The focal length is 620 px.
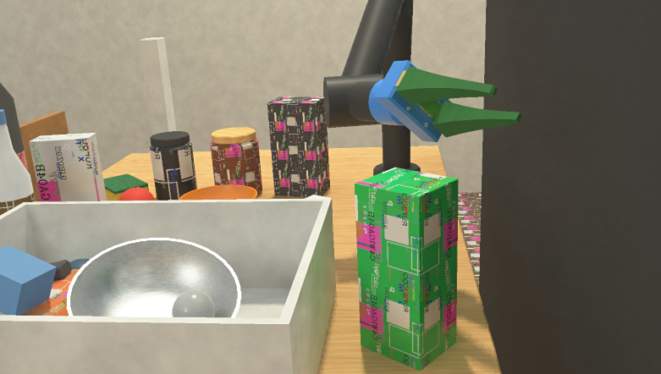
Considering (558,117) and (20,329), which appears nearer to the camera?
(20,329)

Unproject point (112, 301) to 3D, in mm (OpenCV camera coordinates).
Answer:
(-225, 119, 644)

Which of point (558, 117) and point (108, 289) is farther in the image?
point (558, 117)

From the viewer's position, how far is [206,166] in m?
1.40

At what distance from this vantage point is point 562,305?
773 mm

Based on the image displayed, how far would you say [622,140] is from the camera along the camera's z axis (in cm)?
55.8

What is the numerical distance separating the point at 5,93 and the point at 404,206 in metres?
0.65

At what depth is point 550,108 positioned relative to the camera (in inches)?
32.15

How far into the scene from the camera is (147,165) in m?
1.43

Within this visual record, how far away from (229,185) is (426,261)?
600 mm

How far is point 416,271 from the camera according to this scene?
1.903ft

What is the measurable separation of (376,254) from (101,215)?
0.38 meters

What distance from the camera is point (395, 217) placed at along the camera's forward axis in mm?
581

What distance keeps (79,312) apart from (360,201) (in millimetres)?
291

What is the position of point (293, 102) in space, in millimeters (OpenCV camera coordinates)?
(-66, -149, 1103)

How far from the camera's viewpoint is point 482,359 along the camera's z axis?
62.6cm

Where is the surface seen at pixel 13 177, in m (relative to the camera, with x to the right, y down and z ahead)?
(-0.421, -0.013, 0.829)

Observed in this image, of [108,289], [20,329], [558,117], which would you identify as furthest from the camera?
[558,117]

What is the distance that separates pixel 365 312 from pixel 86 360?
0.889ft

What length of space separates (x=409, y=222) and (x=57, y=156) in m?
0.62

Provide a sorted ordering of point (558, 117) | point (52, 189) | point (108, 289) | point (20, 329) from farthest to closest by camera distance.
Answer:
point (52, 189), point (558, 117), point (108, 289), point (20, 329)

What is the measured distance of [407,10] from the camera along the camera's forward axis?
105.2cm

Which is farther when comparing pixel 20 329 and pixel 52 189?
pixel 52 189
